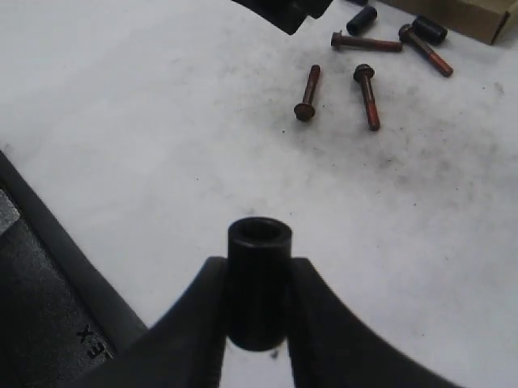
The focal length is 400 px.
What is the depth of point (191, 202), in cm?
36.1
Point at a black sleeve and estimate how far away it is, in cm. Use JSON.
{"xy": [259, 283], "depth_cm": 10.6}
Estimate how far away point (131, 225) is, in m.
0.356
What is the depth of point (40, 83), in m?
0.471
